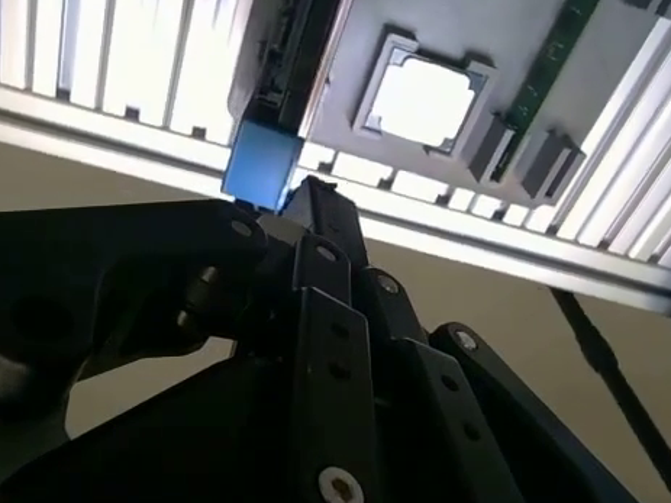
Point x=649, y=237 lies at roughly 38.9 centimetres from the camera.
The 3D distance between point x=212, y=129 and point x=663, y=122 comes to 26.4 centimetres.
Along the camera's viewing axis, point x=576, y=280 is 40.4 centimetres out.
